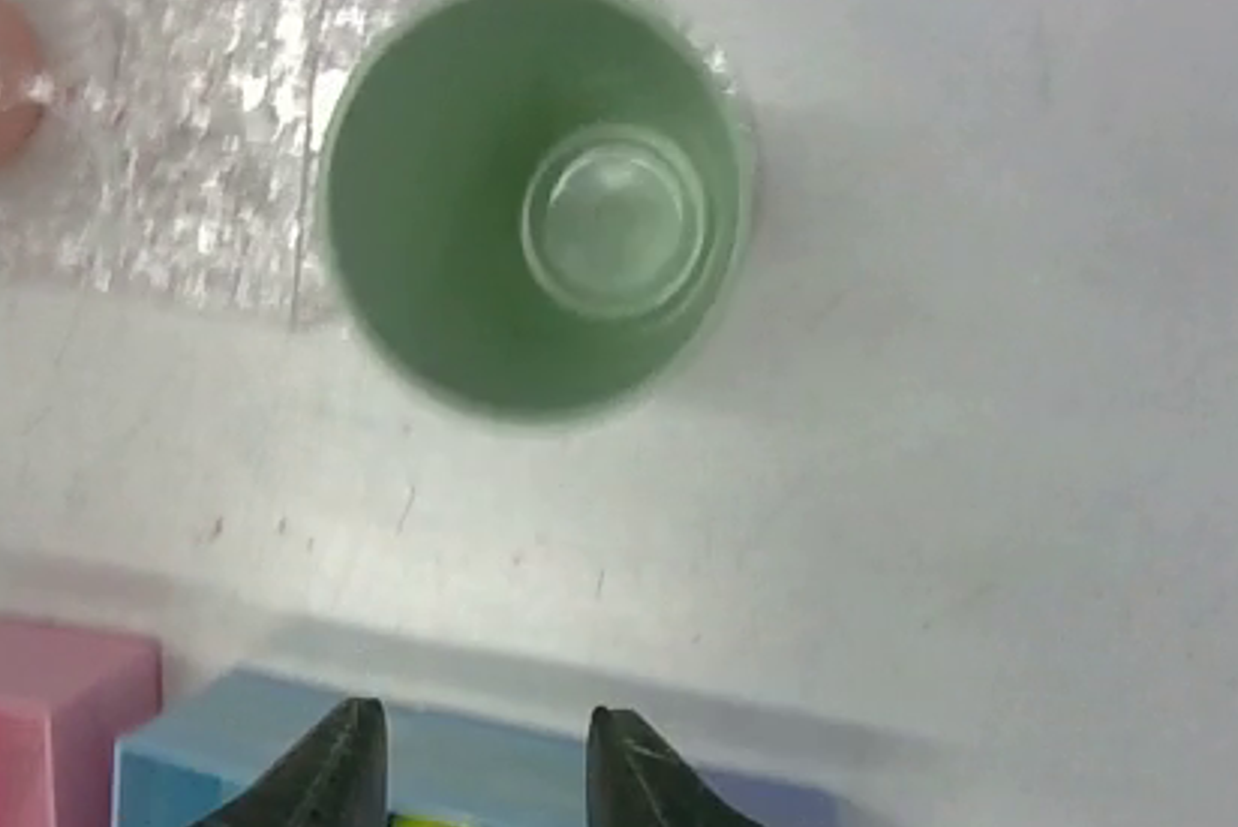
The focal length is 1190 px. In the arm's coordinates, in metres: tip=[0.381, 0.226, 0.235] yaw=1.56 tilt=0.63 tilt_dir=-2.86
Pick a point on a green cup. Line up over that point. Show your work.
Green cup: pixel (536, 196)
Spot straight below the gripper: (646, 446)
Offset right in the image ≈ -0.035 m
Offset up in the image ≈ 0.075 m
Image right, in the arm's axes = (cos(yaw), sin(yaw)) = (cos(1.56), sin(1.56)) = (0.011, 1.000)
Image up, in the arm's axes = (-sin(yaw), cos(yaw)) = (-1.000, 0.011)
Move = offset right × image right + offset up × image up = -0.035 × (0.011, 1.000) + 0.075 × (-1.000, 0.011) = (-0.075, -0.034) m
Goal = tip + move = (0.381, 0.226) + (-0.075, -0.034) = (0.306, 0.192) m
Length of the move = √((-0.075)² + (-0.034)²) = 0.082 m
Already lined up (within 0.02 m)? 0.082 ≥ 0.02, so no
